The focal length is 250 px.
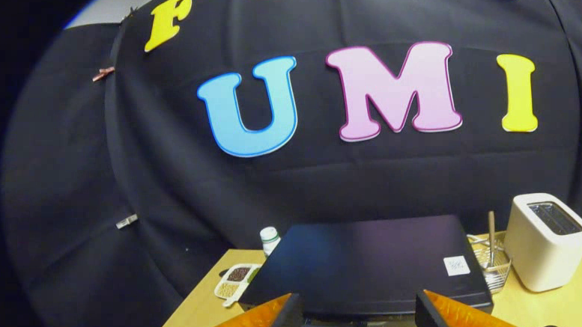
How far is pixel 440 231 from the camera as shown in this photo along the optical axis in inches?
12.34

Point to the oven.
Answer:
(371, 266)

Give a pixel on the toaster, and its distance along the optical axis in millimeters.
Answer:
[545, 241], 212 millimeters

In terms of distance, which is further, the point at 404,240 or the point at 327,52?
the point at 327,52

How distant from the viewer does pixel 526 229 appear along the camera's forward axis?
28.2 centimetres

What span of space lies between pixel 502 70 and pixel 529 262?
642 mm

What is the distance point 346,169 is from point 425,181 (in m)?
0.25

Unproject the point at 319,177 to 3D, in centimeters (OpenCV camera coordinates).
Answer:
(8.7, 5.0, 74.9)

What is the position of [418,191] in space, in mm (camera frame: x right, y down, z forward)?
(387, 94, 674)

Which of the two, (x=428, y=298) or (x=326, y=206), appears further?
(x=326, y=206)

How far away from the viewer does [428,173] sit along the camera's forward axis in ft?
2.14

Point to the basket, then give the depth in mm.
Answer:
[499, 266], 328 mm

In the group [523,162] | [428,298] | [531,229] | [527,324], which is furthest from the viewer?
[523,162]

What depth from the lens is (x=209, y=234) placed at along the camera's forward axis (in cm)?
85.4

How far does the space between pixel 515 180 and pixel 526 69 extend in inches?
17.82

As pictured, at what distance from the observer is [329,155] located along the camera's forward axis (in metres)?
0.72

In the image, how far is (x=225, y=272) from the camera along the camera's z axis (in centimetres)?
63.5

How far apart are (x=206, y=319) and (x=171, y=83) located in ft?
2.82

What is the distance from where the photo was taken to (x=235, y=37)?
70.1 cm

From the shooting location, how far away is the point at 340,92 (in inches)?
26.42
